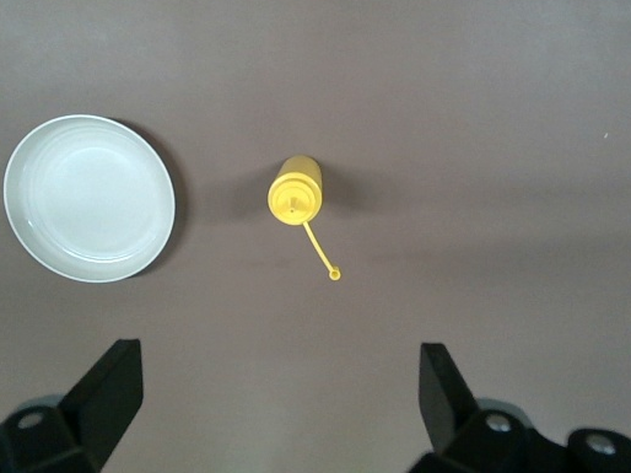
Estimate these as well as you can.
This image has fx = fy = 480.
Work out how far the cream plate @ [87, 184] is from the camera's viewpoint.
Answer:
roughly 55.8 centimetres
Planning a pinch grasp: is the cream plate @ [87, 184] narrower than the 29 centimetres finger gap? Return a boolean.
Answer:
true
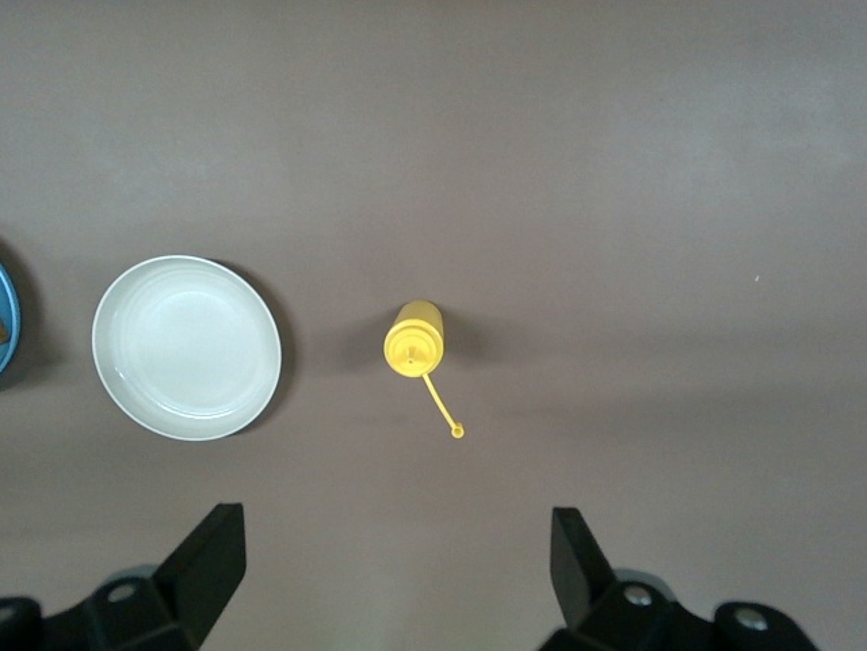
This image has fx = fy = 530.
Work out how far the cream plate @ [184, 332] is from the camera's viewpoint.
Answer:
roughly 55.8 centimetres
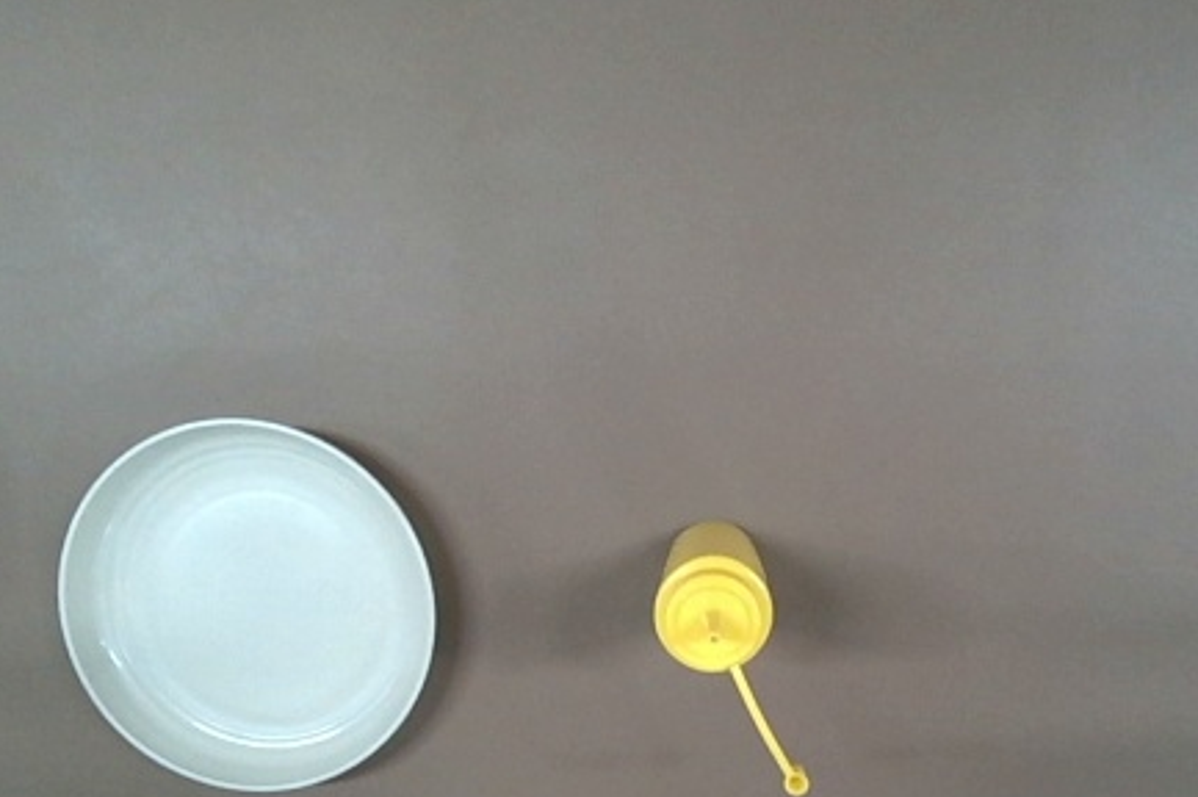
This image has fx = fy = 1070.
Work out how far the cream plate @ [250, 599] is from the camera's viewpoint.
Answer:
roughly 57.3 centimetres
